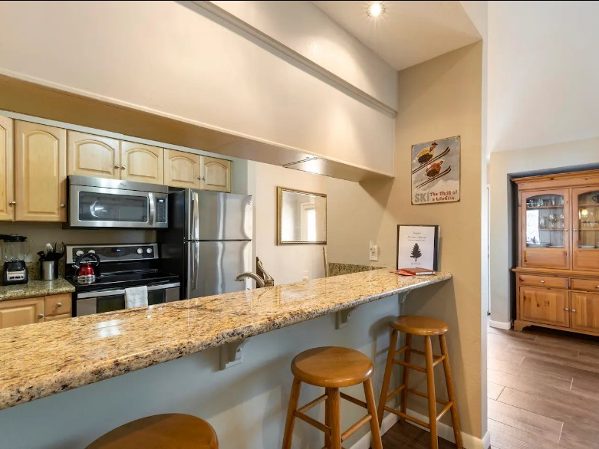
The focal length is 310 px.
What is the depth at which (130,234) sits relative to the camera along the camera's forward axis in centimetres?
303

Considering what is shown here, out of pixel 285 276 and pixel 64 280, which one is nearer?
pixel 64 280

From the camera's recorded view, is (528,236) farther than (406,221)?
Yes

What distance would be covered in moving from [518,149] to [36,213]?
4.89 meters

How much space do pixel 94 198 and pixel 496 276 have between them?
4445 millimetres

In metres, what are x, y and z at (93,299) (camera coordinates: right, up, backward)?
(-1.43, -0.53, -2.22)

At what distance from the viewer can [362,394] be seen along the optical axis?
5.70 ft

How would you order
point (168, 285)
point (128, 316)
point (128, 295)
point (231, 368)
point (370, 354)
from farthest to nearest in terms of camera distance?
point (168, 285) > point (128, 295) > point (370, 354) > point (231, 368) > point (128, 316)

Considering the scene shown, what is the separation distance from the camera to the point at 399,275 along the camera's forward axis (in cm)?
172

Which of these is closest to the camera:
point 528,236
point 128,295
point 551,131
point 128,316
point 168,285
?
point 128,316

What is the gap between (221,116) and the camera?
886 mm

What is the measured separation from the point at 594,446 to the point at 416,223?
1.62 m

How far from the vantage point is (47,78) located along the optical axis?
0.49m

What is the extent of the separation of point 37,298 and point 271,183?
2.47 metres

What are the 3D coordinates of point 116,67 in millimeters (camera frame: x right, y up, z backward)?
(-310, 268, -540)

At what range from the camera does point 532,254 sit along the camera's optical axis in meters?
3.69

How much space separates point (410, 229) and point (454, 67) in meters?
0.97

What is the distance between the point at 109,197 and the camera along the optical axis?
2606mm

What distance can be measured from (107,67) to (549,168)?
4498 millimetres

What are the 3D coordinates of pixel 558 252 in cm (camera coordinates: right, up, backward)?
(307, -33, -352)

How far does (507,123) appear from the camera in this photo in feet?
10.5

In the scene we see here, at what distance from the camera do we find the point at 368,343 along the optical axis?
1.82 meters

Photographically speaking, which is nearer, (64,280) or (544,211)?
(64,280)
